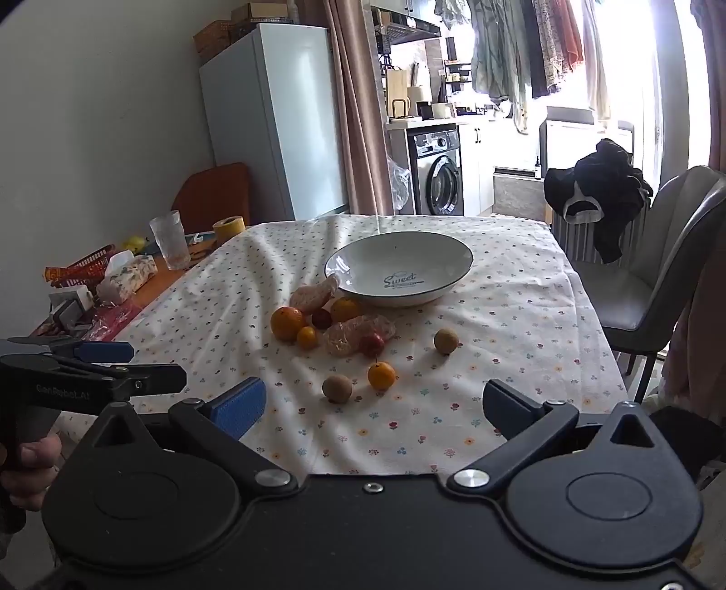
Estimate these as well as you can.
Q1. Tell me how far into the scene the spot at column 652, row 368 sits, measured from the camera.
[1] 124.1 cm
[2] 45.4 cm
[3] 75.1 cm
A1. 3

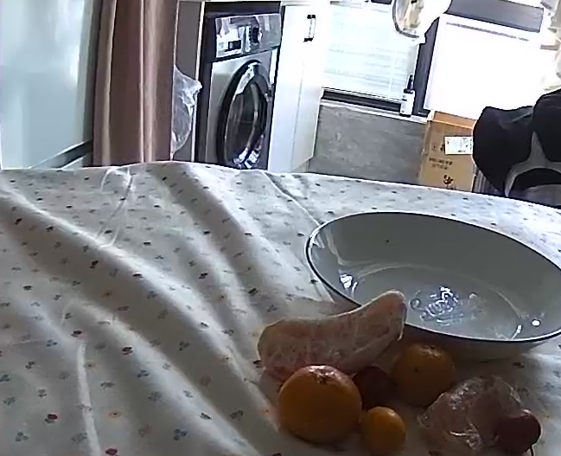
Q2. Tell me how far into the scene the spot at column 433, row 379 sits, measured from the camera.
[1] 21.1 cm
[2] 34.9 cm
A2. 2

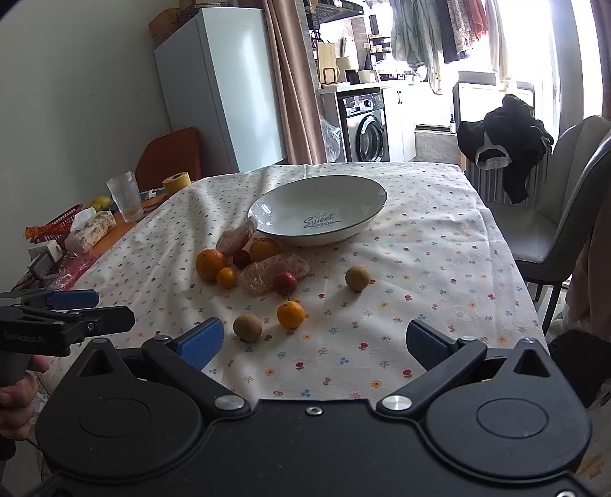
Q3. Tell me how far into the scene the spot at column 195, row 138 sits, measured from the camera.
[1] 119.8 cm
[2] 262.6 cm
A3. 1

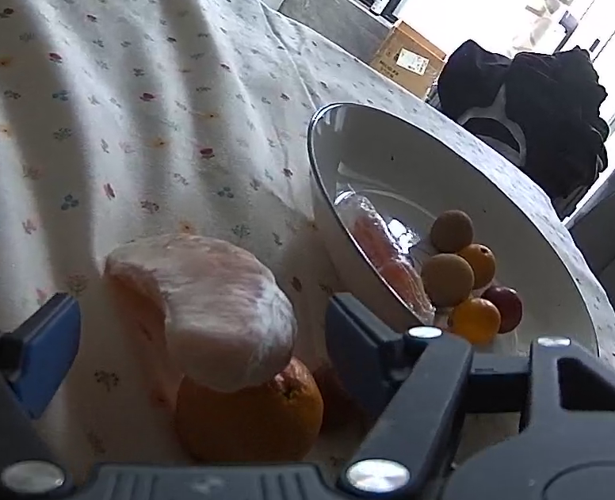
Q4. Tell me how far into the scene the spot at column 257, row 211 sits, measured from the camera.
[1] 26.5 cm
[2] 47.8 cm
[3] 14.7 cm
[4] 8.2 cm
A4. 1

